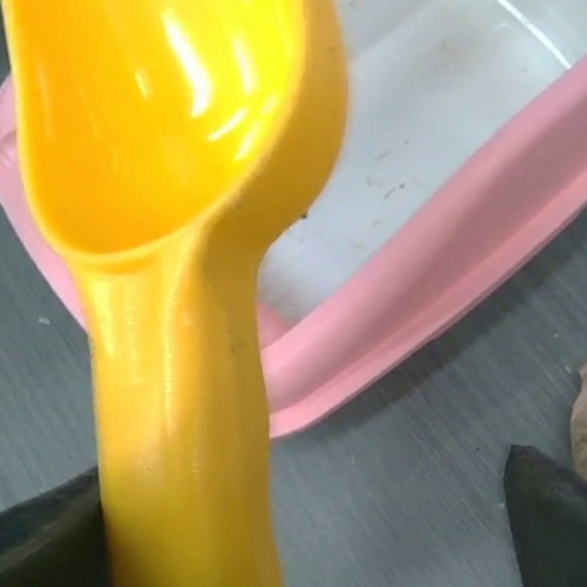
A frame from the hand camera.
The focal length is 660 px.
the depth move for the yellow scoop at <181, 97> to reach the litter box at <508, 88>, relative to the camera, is farther
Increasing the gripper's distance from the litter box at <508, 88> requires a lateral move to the left.
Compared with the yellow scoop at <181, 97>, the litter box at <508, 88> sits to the right in the photo.
